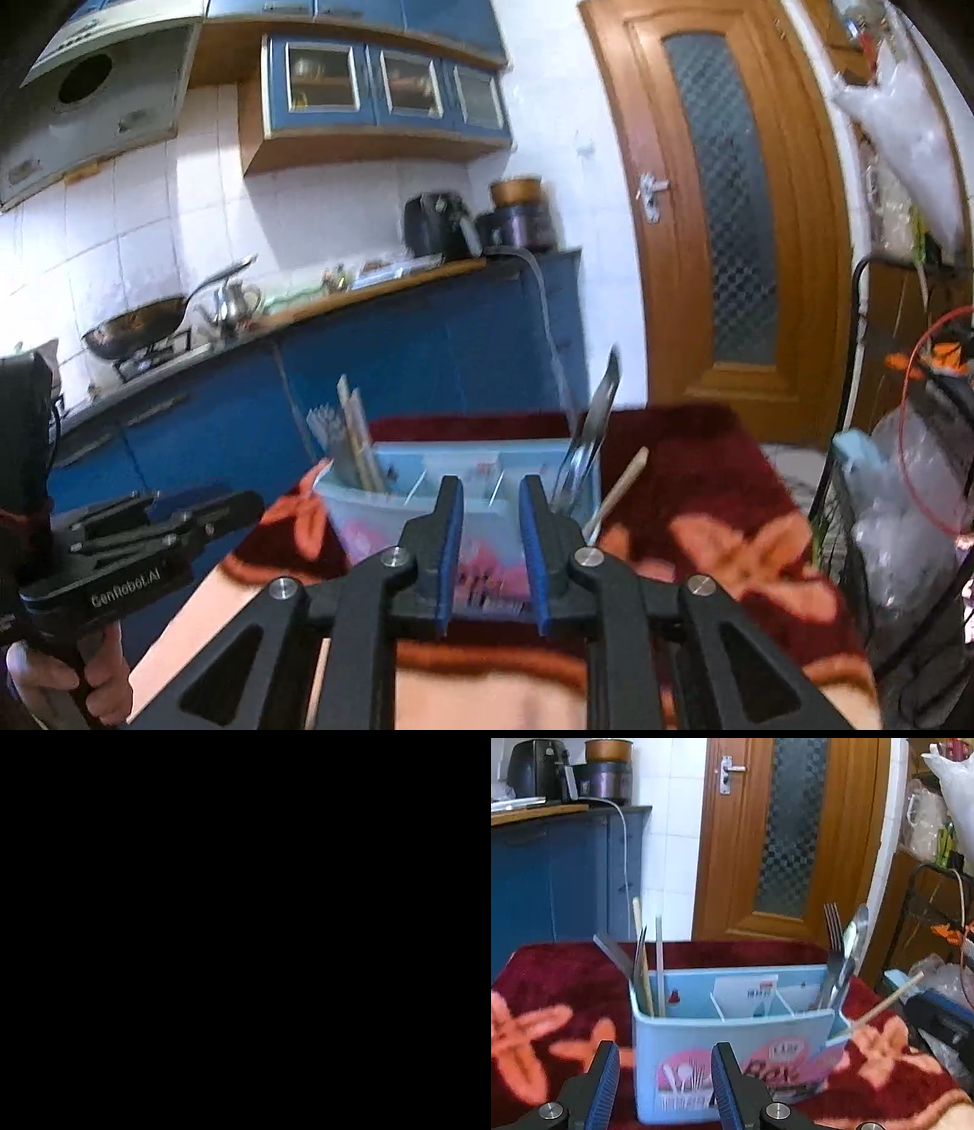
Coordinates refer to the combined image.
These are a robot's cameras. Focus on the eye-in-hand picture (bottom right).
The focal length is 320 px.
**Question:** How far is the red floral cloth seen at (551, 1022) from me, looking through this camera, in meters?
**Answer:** The camera is 0.300 m from the red floral cloth seen at (551, 1022).

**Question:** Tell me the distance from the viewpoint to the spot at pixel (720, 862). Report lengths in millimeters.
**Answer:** It's about 1464 mm away.

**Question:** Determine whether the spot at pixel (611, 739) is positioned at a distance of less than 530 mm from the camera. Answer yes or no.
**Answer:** no

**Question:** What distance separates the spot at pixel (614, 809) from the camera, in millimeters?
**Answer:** Maybe 1111 mm.

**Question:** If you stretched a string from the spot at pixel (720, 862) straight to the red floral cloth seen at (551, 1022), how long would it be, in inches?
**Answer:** That's roughly 49.2 in.

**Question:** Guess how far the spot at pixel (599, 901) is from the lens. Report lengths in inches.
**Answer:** The camera is 46.6 in from the spot at pixel (599, 901).

